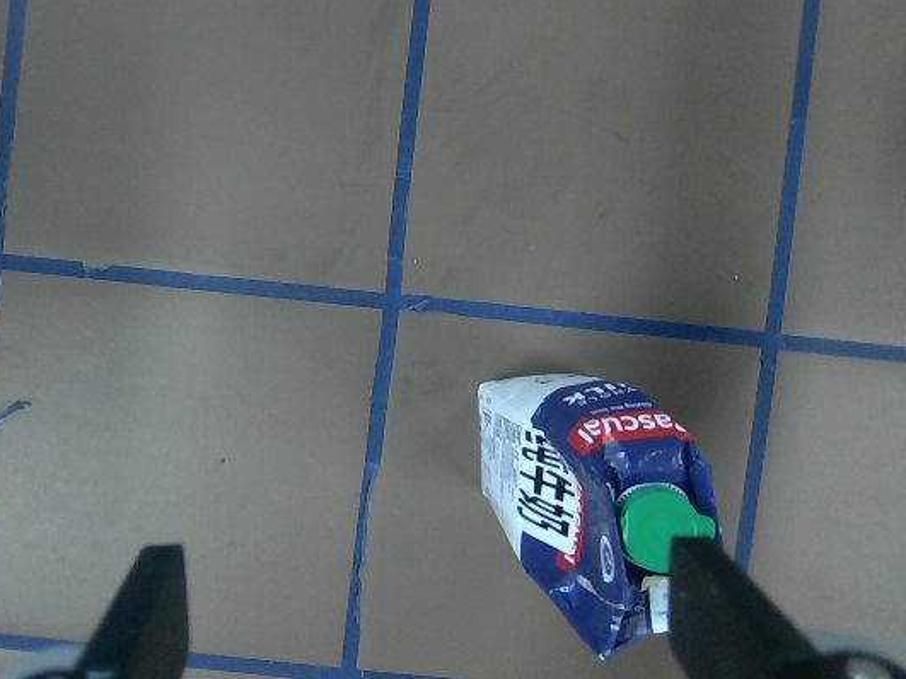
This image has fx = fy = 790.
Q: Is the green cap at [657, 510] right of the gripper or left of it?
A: right
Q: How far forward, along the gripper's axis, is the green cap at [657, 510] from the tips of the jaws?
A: around 14.3 cm
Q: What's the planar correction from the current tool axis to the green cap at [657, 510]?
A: right by 10.2 cm / down by 5.1 cm
